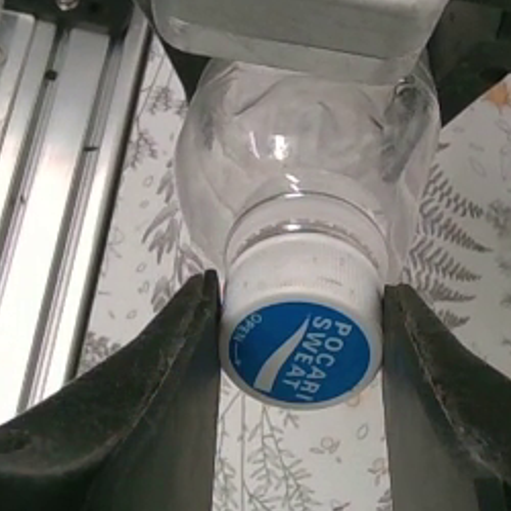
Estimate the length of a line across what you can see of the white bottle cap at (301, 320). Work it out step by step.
Actual span ≈ 3.1 cm
Edges: (301, 234), (301, 407)
Span in pixels = 407 − 234 = 173 px
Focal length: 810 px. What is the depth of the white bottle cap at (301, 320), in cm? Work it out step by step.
Depth = focal length × actual span ÷ span in pixels = 810 × 3.1 ÷ 173 = 14.5 cm
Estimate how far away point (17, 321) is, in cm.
39.5
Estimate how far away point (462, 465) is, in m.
0.073
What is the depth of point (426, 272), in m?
0.449
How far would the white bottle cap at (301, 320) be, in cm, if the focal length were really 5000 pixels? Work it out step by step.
Depth = focal length × actual span ÷ span in pixels = 5000 × 3.1 ÷ 173 = 89.6 cm
